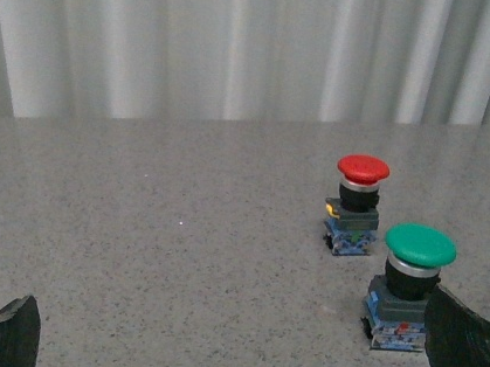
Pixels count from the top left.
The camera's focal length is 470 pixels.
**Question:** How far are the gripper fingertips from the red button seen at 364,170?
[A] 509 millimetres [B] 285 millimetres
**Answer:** B

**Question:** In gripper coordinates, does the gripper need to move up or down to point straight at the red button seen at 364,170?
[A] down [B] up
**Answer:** A

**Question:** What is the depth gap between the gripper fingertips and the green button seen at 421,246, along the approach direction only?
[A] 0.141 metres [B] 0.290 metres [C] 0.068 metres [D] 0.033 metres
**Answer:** A

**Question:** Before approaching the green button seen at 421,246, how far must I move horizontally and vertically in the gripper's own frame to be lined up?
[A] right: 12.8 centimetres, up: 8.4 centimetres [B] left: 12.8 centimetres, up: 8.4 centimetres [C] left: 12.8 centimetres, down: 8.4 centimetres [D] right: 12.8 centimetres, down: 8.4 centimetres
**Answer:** D

